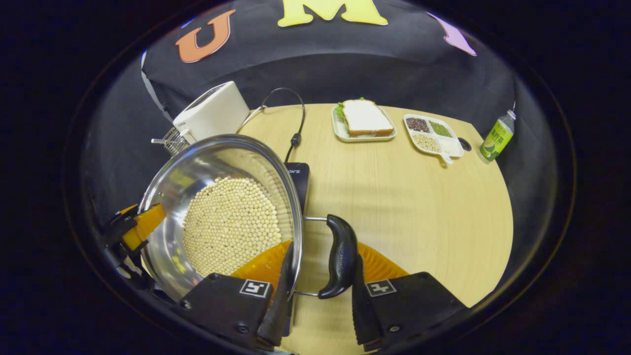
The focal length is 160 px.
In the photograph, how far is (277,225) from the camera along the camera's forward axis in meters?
0.191

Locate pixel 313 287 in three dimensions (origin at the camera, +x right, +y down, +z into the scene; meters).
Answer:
(-0.005, 0.189, 0.197)

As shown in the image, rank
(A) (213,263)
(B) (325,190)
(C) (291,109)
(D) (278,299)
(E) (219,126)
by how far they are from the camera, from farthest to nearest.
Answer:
(C) (291,109) > (E) (219,126) > (B) (325,190) > (A) (213,263) > (D) (278,299)

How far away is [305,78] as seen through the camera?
1.483ft

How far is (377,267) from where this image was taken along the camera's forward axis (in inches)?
3.48

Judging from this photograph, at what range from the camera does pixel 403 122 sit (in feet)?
1.223

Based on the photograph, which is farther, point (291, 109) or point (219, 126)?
point (291, 109)

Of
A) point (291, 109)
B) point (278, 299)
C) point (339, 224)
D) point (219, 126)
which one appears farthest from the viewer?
point (291, 109)

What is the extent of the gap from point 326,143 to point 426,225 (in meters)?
0.291

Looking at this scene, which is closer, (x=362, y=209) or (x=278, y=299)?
(x=278, y=299)

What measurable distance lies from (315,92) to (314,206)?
0.477m

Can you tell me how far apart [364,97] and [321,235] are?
1.807 feet

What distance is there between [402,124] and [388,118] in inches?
1.97

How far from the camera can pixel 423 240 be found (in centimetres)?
21.3

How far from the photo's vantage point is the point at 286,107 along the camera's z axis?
0.478m

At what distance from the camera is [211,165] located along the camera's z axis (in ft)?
0.701

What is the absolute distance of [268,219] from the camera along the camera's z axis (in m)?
0.197

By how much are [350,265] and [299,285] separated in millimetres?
168

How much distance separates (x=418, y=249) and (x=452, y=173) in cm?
21.6

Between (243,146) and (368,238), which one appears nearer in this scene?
(243,146)

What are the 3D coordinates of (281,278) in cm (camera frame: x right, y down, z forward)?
(-2.2, 6.7, 7.9)

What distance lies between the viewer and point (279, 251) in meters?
0.117

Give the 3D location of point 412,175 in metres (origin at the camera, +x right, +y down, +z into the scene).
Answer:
(0.197, -0.013, 0.286)
